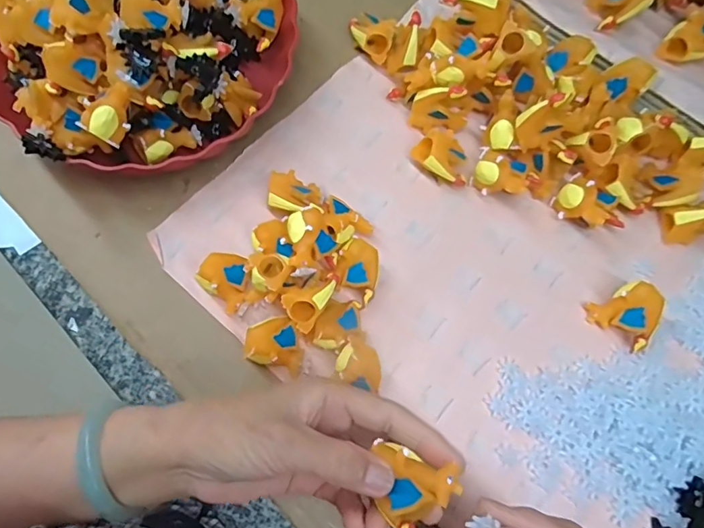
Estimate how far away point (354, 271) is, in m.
0.34
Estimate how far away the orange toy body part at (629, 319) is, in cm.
34.1
